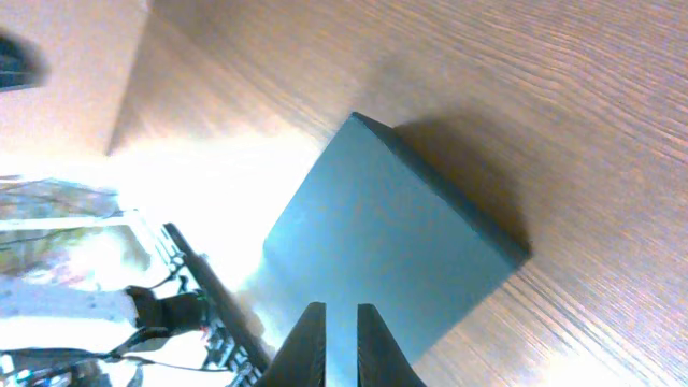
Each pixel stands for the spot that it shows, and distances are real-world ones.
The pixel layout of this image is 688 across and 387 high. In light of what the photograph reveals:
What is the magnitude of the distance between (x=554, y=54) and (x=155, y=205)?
729mm

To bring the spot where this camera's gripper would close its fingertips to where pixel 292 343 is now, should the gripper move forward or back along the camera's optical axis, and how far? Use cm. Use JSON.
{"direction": "back", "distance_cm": 2.6}

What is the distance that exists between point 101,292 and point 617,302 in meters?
0.55

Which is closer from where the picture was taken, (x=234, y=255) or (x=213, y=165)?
(x=234, y=255)

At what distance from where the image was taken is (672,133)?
268mm

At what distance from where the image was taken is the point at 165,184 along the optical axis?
2.312 ft

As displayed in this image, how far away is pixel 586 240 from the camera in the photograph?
298 mm

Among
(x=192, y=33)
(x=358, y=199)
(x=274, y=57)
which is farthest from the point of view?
(x=192, y=33)

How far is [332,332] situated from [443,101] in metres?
0.27

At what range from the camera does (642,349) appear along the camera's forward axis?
27.5 cm

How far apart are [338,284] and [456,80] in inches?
9.66

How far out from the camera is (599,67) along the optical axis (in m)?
0.30

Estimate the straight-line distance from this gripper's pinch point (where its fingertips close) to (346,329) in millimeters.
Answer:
262

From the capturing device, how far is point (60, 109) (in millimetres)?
768

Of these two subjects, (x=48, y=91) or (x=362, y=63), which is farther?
(x=48, y=91)

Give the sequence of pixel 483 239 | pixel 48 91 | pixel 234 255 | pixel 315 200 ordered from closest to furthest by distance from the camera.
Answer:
pixel 483 239 < pixel 315 200 < pixel 234 255 < pixel 48 91

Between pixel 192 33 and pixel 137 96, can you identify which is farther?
pixel 137 96

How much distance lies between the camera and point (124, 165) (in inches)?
32.08

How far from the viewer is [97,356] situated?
441 mm

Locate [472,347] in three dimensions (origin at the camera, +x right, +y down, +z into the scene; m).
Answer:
(0.133, 0.157, 0.349)

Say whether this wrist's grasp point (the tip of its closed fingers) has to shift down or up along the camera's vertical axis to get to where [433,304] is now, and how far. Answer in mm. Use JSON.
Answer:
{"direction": "down", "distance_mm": 59}

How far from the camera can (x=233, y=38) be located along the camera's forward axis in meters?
0.59

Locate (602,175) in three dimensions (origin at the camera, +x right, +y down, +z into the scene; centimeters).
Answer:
(22.2, -1.4, 29.3)

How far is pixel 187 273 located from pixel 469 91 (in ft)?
1.72

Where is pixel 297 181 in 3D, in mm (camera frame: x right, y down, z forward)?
(-61, -16, 494)

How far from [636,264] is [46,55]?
99.6 centimetres

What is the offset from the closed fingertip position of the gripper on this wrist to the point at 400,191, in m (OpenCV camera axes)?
(0.053, -0.035, 0.215)
